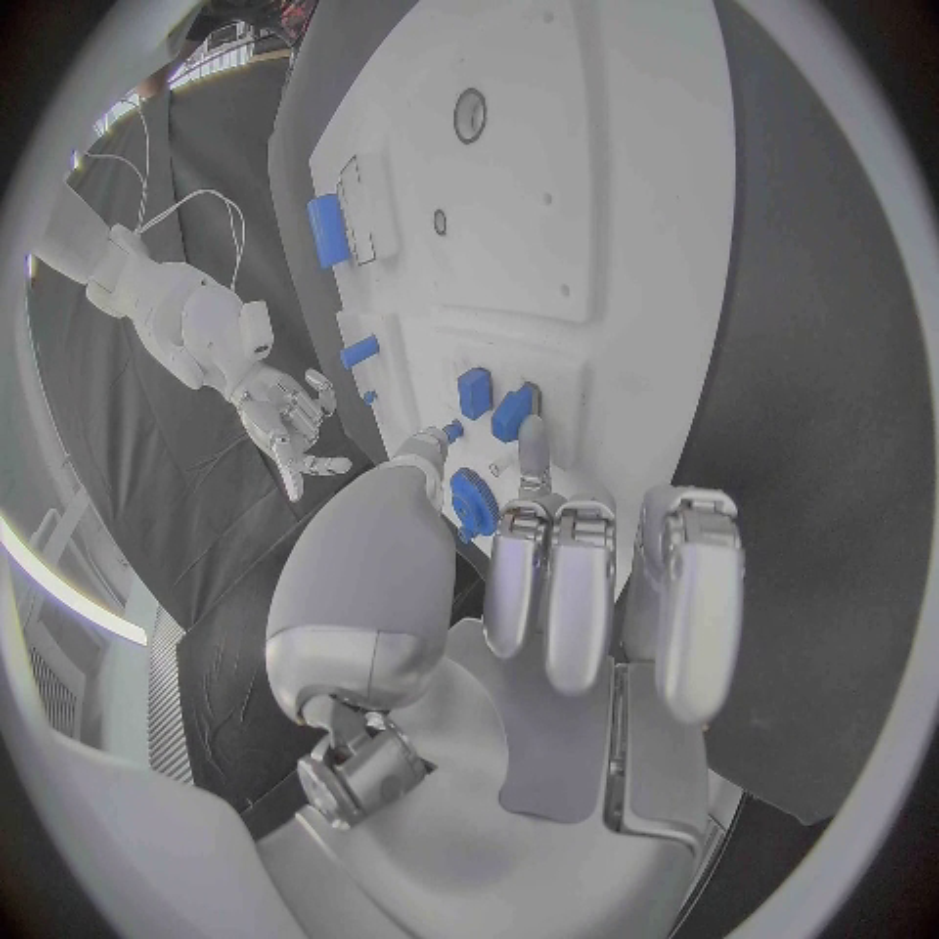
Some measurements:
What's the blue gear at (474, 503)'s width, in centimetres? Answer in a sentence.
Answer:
For the blue gear at (474, 503), the width is 3.8 cm.
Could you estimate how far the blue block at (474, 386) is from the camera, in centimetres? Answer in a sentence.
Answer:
The range from the camera to the blue block at (474, 386) is 15.2 cm.
